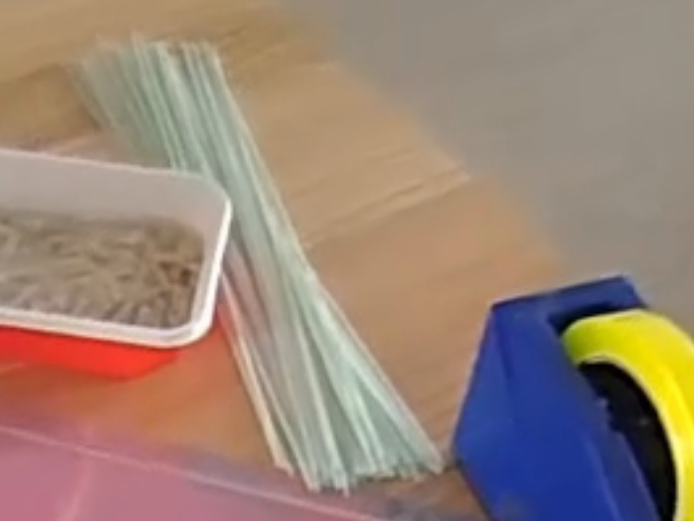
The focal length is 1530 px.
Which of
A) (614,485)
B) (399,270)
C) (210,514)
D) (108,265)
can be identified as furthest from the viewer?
(399,270)

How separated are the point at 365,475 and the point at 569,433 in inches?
4.39

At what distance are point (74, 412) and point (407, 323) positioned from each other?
192 mm

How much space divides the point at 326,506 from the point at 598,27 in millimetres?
1616

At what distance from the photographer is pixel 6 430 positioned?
0.659m

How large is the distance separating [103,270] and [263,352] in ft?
0.286

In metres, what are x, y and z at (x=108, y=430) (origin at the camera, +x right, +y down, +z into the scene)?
(-0.105, 0.075, 0.668)

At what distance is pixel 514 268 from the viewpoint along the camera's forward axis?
814mm

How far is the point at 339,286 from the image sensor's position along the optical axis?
80.4cm

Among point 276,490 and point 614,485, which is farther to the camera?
point 276,490

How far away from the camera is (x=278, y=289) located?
2.433 feet

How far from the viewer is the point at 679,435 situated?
22.01 inches

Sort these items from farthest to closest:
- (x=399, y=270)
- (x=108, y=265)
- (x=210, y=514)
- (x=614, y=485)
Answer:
(x=399, y=270), (x=108, y=265), (x=210, y=514), (x=614, y=485)

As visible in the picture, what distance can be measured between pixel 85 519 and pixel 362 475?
12.2cm

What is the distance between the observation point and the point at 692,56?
2110mm

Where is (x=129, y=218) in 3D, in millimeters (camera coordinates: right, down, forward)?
(-108, -21, 750)

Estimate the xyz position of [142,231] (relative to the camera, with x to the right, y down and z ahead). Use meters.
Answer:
(-0.101, -0.014, 0.747)

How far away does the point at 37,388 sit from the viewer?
67.7 cm

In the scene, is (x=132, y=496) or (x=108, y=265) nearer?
(x=132, y=496)

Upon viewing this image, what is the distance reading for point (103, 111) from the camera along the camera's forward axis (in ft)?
2.728

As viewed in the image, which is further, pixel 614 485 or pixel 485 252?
pixel 485 252

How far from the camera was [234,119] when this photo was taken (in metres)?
0.833

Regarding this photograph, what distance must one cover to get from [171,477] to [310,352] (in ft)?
0.328
